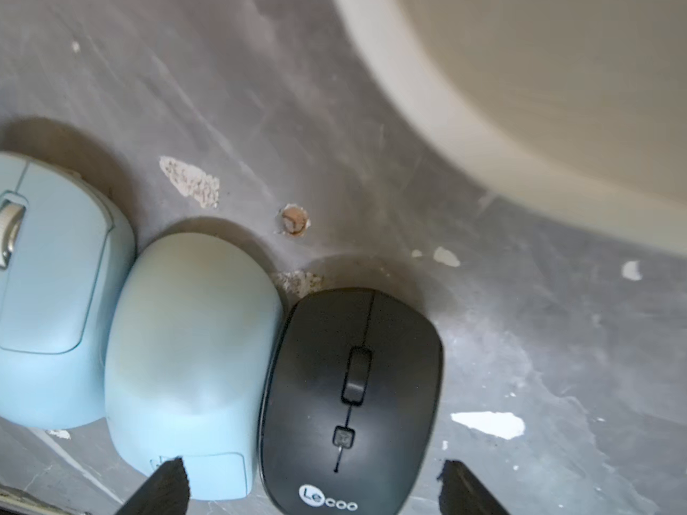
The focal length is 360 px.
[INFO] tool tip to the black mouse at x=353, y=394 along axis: 0.021 meters
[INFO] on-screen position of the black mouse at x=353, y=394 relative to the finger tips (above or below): Above
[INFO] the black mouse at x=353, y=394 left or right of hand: Right
